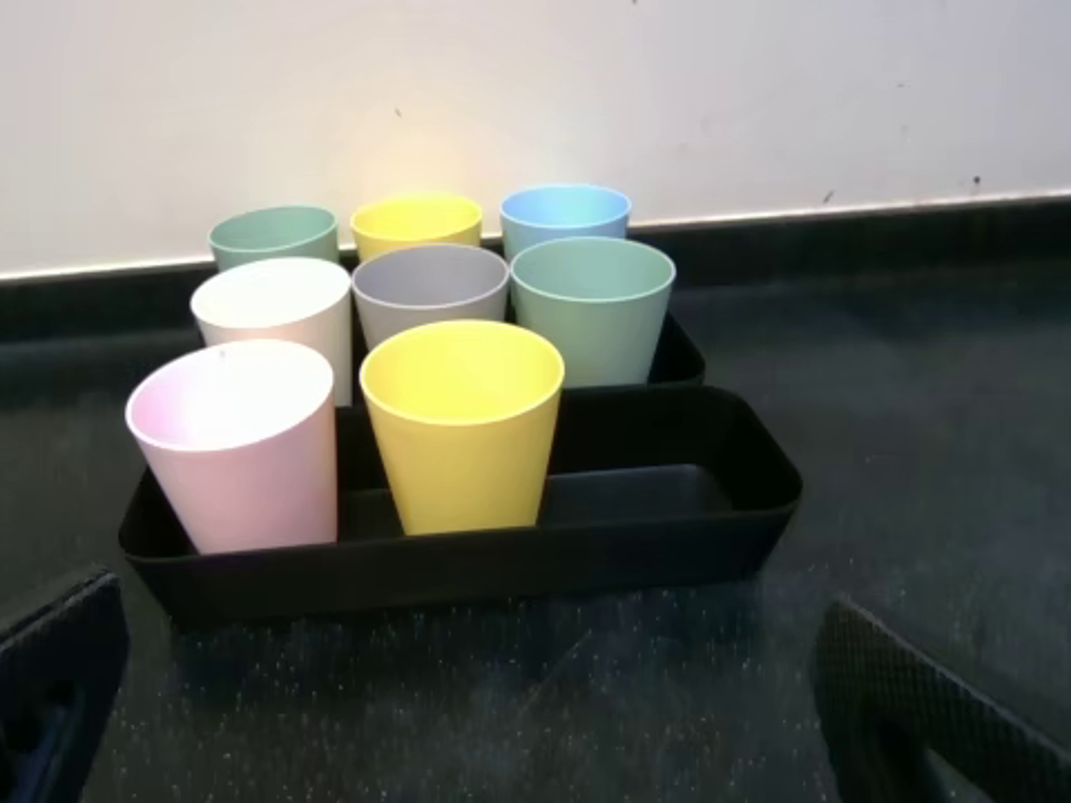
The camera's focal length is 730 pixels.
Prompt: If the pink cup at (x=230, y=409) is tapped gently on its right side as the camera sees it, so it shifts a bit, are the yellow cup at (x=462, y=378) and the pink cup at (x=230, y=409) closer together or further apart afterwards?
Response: Further apart

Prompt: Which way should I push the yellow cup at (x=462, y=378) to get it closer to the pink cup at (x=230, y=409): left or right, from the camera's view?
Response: Left

